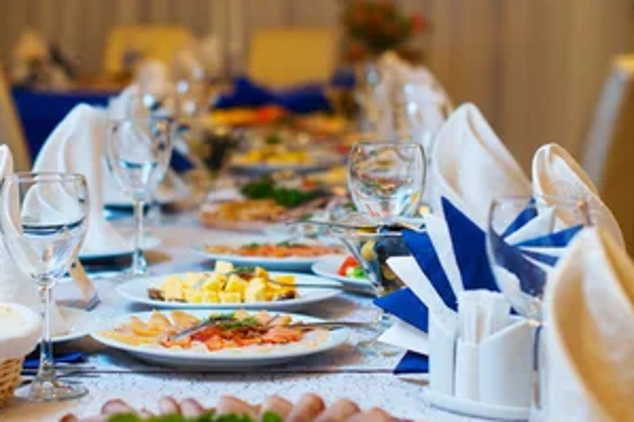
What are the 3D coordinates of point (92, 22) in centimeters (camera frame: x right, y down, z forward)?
(-121, -102, 876)

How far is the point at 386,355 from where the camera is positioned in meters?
1.68

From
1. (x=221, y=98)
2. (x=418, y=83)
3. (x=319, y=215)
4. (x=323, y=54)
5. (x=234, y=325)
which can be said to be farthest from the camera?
(x=323, y=54)

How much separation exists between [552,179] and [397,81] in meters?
2.69

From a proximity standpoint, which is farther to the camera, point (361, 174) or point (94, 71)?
point (94, 71)

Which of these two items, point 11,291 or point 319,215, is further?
point 319,215

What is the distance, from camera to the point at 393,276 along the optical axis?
1724mm

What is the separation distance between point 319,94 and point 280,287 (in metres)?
4.26

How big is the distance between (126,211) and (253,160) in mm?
930

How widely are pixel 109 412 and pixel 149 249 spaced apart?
1.17m

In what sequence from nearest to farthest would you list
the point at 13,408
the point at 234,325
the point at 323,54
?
the point at 13,408 < the point at 234,325 < the point at 323,54

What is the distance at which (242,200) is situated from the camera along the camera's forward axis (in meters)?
2.91

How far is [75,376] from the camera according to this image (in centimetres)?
155

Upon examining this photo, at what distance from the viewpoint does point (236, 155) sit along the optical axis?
3926 millimetres

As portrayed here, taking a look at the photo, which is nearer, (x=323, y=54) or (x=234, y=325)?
(x=234, y=325)

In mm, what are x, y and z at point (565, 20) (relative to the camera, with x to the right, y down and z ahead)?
(1215, -936, 8028)

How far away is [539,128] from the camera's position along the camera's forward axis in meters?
8.19

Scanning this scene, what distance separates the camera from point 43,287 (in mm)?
1507

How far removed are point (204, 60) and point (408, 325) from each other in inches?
157

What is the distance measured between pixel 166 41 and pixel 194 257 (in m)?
5.76

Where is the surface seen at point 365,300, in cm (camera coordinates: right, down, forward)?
(6, 11, 200)

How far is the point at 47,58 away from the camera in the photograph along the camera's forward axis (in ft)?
20.8

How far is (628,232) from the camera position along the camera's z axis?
12.6ft
